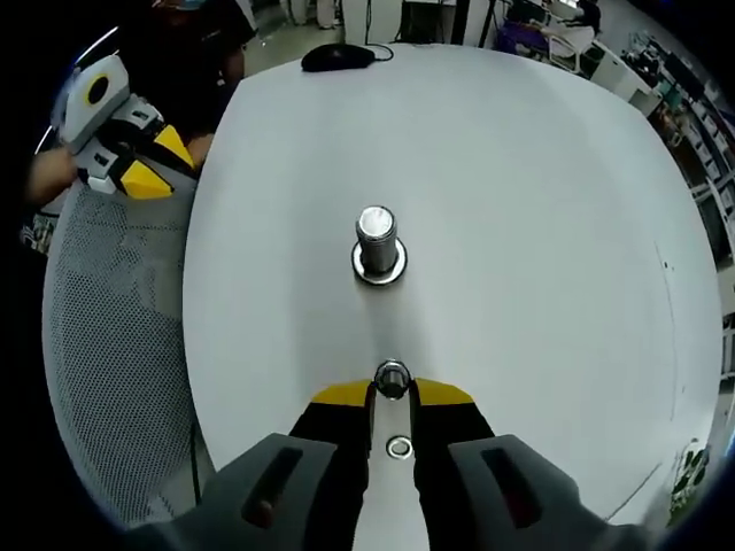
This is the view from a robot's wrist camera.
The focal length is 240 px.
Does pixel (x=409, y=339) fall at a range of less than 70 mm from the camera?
No.

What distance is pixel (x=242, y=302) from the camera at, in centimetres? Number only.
17.0

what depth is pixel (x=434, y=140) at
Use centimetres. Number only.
20.6

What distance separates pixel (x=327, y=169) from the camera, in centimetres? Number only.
20.1

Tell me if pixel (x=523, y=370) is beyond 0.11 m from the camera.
Yes.

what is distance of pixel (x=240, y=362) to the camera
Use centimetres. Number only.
15.7

